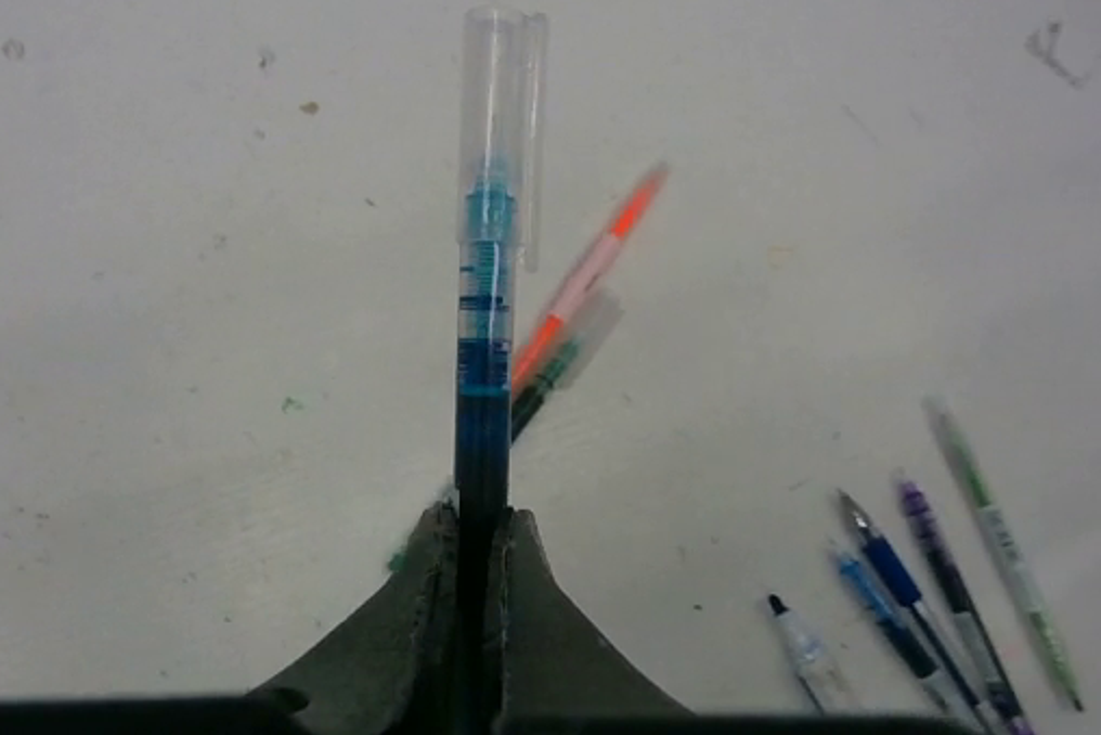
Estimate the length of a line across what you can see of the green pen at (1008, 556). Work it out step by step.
True size ≈ 14.5 cm
Edge pixels: (934, 399), (1080, 709)
Size in the image = √((1080 - 934)² + (709 - 399)²) = 343 px
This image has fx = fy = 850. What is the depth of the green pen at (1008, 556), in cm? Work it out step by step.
Depth = focal length · true size / size in the image = 850 · 14.5 / 343 = 35.9 cm
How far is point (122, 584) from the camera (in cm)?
26.7
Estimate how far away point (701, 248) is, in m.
0.378
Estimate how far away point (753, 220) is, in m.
0.392
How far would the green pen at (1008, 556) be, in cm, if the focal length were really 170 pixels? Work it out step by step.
Depth = focal length · true size / size in the image = 170 · 14.5 / 343 = 7.2 cm
